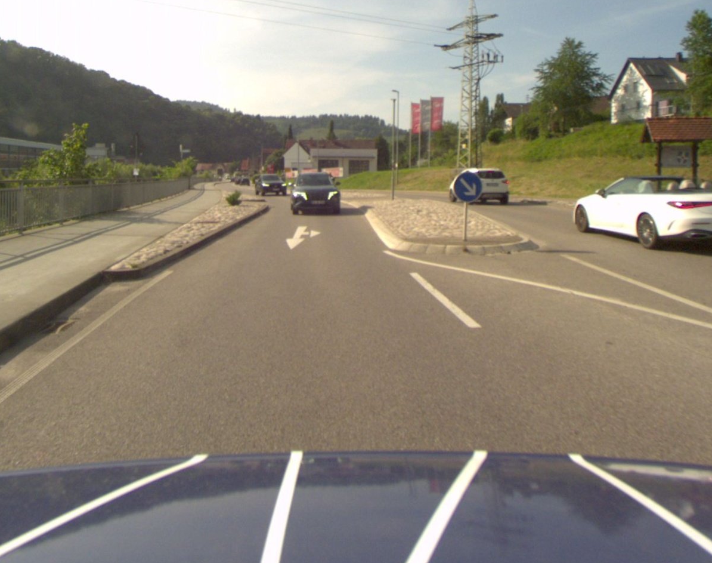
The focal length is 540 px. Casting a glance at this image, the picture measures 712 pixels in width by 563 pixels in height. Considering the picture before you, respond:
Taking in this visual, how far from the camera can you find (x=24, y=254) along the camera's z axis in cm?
954

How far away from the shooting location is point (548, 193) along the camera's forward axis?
2910 cm

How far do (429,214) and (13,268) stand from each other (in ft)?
39.5

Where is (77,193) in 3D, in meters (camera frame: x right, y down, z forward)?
(-8.00, -2.47, 14.52)

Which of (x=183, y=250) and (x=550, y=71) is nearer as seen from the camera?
(x=183, y=250)

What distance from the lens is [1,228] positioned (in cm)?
1036

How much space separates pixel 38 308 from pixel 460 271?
20.0 feet

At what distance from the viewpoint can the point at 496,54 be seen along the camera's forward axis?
1540 inches

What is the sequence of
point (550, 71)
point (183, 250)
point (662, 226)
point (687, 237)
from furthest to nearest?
point (550, 71)
point (183, 250)
point (662, 226)
point (687, 237)

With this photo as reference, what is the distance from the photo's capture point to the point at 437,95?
167 feet

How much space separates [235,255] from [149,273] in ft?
9.63

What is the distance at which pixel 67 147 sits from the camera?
52.9 ft

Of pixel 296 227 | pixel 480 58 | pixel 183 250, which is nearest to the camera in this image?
pixel 183 250

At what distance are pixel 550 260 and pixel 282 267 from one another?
4.67 metres

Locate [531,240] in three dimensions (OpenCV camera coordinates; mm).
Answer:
(3780, -991, 12545)

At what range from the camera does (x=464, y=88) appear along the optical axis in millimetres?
40512

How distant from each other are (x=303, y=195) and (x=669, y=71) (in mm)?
69694

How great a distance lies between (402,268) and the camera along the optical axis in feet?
31.0

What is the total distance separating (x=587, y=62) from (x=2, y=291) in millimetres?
82875

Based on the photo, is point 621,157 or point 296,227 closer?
point 296,227

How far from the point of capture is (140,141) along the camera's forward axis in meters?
22.4

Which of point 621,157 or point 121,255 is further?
point 621,157

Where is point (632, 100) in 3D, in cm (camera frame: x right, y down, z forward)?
(3669, -2448, 7419)
